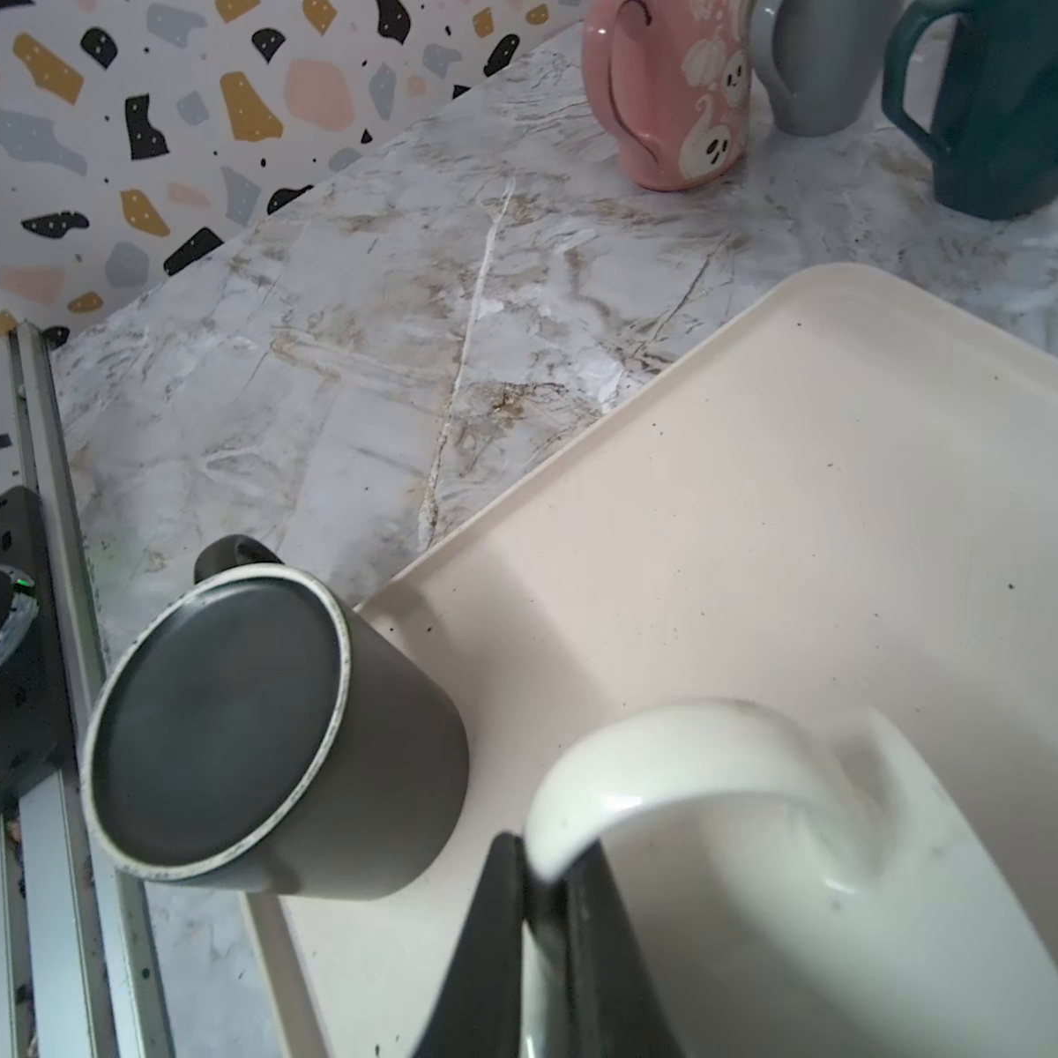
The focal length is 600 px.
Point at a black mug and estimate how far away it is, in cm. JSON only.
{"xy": [279, 751], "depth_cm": 15.2}
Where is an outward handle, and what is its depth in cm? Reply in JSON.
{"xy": [690, 751], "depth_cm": 7.8}
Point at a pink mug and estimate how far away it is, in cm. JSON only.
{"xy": [666, 71], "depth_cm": 32.9}
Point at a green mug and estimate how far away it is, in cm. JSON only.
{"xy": [1048, 60], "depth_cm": 24.8}
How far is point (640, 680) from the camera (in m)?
0.235
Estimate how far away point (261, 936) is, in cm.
21.1
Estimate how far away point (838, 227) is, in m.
0.339
